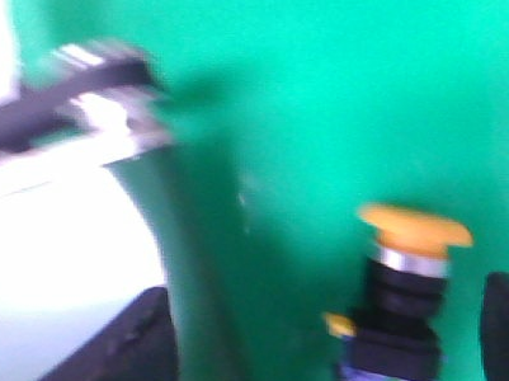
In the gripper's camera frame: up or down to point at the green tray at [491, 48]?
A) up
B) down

A)

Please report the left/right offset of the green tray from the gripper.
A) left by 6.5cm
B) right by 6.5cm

B)

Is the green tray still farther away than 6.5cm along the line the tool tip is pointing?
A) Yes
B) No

A)

